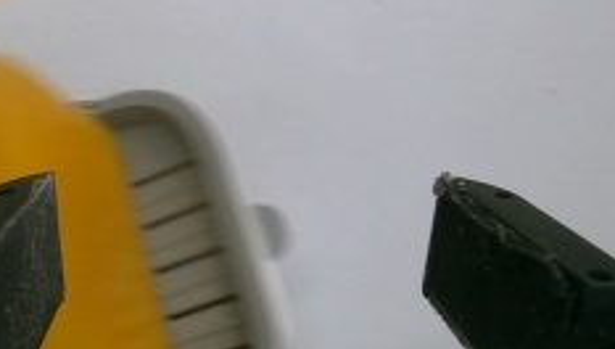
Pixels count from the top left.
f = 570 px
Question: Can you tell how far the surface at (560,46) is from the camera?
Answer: 0.344 m

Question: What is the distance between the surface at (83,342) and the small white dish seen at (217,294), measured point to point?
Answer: 0.052 m

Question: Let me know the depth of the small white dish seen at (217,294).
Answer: 0.189 m

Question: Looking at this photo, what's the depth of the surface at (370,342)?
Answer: 0.238 m

